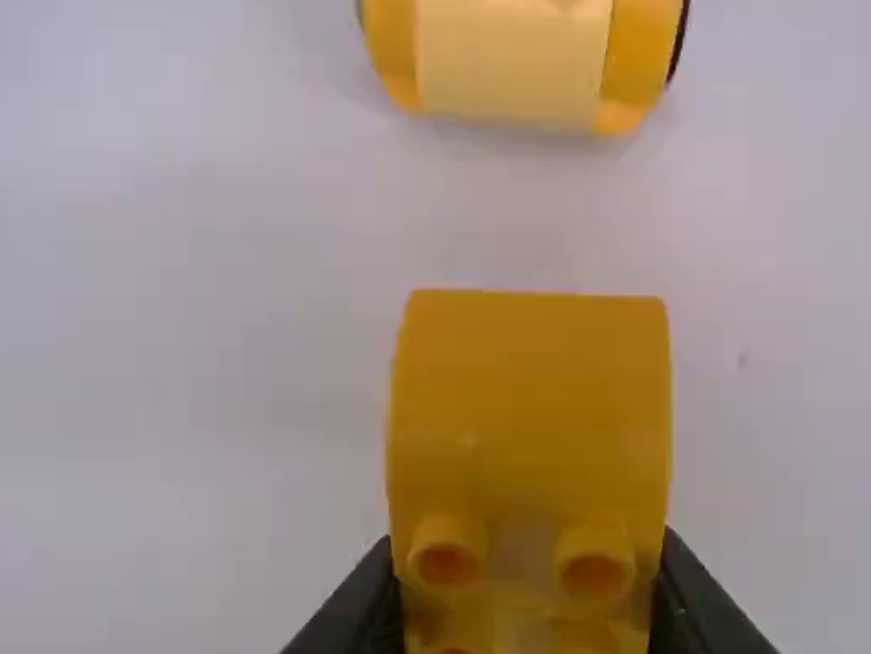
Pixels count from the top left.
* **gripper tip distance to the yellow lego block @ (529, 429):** 3 cm
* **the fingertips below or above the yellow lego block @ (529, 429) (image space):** below
